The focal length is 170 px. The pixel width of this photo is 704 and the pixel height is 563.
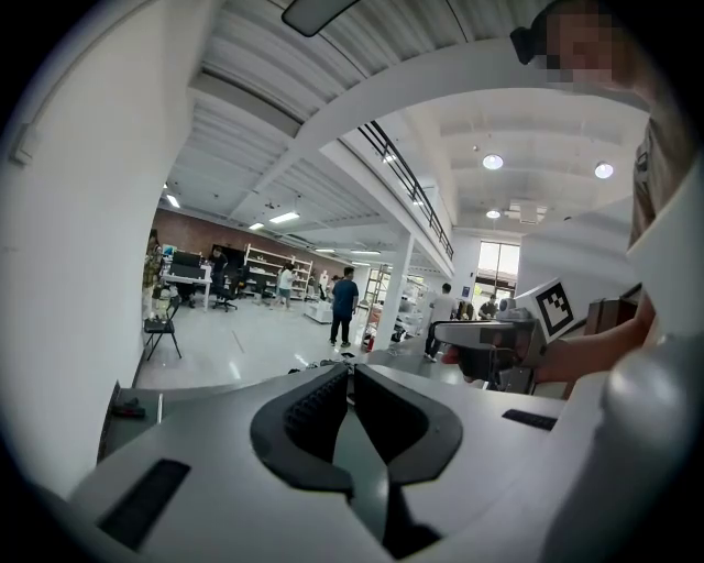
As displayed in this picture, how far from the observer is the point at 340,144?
154.4 cm

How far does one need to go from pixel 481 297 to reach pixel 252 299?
9.183 metres

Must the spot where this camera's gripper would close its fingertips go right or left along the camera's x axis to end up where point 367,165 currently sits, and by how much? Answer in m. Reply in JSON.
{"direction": "right", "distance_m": 0.198}

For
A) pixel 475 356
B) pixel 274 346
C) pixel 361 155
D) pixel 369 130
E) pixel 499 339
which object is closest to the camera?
pixel 499 339

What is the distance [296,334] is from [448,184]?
6.751m

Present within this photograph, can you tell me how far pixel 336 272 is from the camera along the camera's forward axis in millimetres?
6606

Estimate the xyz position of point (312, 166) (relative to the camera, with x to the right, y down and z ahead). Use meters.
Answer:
(-0.554, -1.655, 2.063)

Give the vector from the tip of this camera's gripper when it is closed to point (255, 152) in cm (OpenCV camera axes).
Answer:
(-133.8, -185.9, 165.5)

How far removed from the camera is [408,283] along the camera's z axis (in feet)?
11.936

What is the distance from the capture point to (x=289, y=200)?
10.728 ft

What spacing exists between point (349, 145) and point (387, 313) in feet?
9.043

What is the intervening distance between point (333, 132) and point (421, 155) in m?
4.050

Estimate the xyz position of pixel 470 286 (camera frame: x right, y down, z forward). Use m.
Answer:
(5.069, 0.187, 6.236)

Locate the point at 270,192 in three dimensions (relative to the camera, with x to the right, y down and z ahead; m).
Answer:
(-1.684, -1.843, 2.987)

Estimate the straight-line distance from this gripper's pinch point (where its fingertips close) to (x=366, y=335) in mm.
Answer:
4152

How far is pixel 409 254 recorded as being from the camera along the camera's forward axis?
3159mm

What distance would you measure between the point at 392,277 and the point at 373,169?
1.931m

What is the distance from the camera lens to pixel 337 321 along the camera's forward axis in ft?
11.640

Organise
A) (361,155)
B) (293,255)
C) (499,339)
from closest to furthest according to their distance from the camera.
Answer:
(499,339)
(361,155)
(293,255)

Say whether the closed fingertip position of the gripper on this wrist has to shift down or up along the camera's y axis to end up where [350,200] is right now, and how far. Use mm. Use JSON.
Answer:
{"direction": "up", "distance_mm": 1575}

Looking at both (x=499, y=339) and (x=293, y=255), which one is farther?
(x=293, y=255)

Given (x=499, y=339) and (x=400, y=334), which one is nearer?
(x=499, y=339)

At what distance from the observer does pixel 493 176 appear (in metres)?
3.809

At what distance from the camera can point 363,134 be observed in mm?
1971

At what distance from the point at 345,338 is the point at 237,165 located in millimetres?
3892

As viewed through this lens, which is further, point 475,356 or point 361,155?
point 361,155

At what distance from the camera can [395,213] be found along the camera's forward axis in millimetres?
2569
